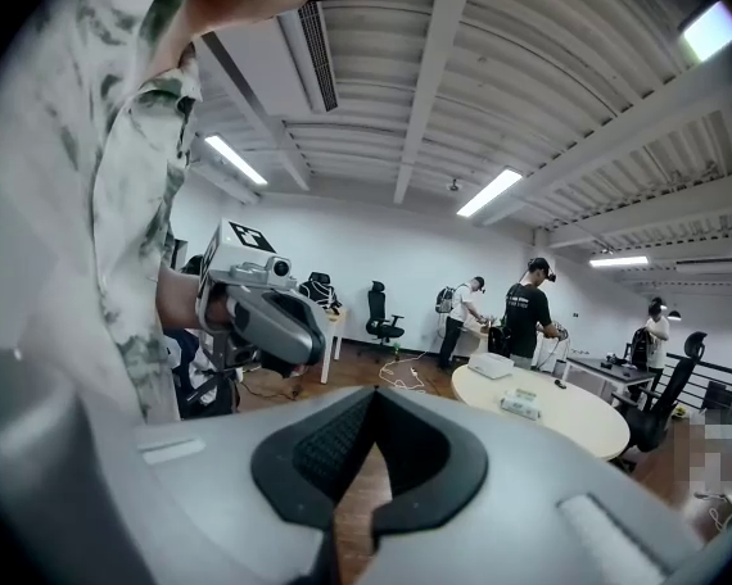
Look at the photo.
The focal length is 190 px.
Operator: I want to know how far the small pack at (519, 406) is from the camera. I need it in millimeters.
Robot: 532
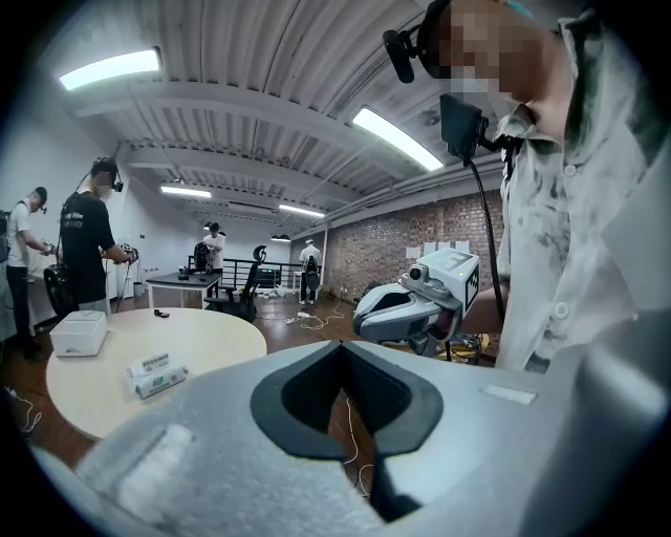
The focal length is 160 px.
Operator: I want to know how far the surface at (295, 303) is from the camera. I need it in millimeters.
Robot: 3696
